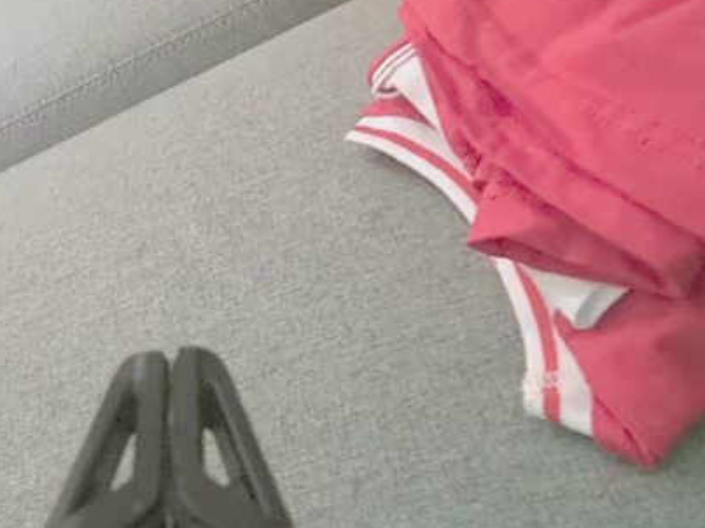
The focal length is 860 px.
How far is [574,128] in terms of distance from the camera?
0.21 m

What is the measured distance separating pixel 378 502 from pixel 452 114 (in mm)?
112

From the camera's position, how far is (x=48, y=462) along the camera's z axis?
25.6cm

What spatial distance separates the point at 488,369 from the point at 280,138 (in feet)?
0.52

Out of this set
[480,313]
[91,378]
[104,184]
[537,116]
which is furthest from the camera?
[104,184]

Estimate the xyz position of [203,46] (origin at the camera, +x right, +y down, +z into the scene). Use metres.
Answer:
(-0.111, -0.163, 0.642)

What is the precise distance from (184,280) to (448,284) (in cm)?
9.5

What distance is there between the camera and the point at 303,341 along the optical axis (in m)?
0.26

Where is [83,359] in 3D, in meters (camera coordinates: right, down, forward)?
(-0.093, 0.033, 0.288)

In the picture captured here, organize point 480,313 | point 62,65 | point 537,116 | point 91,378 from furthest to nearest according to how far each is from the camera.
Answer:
point 62,65
point 91,378
point 480,313
point 537,116

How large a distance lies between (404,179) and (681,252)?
0.420ft

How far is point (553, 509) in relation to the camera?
0.666 ft

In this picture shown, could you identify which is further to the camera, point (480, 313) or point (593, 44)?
point (480, 313)

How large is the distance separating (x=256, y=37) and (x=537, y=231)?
1.584ft

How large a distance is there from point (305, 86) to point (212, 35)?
0.28m

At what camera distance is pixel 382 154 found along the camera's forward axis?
0.32 meters

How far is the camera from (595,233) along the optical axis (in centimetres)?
20.5

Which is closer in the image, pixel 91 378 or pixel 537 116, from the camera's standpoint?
pixel 537 116

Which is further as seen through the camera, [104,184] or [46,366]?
[104,184]

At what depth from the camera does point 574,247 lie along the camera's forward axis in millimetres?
208

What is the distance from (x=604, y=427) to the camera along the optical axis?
20.5cm

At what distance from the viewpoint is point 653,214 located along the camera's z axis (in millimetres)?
190

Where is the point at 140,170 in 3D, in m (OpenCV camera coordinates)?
(-0.095, -0.043, 0.382)
